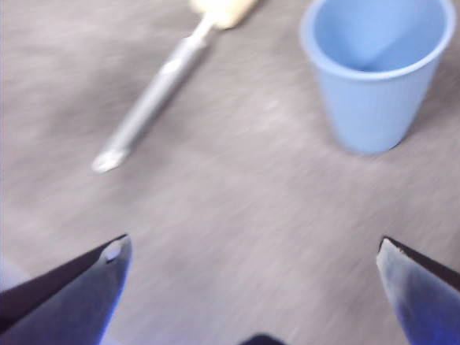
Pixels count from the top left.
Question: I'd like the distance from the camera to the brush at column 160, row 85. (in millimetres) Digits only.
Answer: 372

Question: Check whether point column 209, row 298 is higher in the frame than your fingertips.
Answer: no

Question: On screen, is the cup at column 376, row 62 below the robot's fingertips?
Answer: no

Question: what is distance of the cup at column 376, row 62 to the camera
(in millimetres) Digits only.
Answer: 263

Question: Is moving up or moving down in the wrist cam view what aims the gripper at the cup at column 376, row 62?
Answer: up

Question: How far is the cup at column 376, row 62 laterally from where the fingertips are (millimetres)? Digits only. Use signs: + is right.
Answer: 89

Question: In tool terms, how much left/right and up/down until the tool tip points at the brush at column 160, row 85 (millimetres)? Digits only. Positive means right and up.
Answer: [-100, 26]

